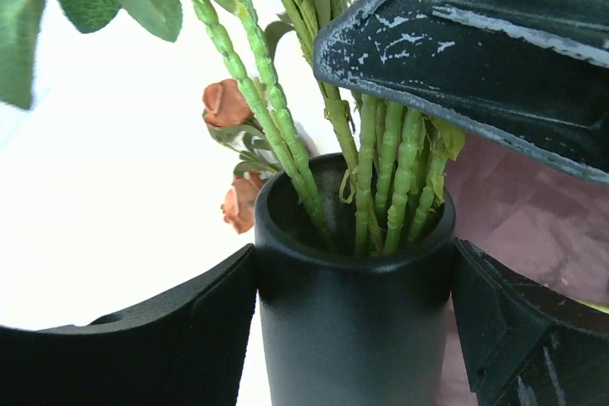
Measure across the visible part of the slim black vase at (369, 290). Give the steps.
Real size ≈ 6.7 cm
Edges: (259, 290), (450, 290)
Size in pixels = 450 - 259 = 191 px
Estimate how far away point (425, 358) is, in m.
0.132
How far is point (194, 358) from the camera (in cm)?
8.3
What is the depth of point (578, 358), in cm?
6.2
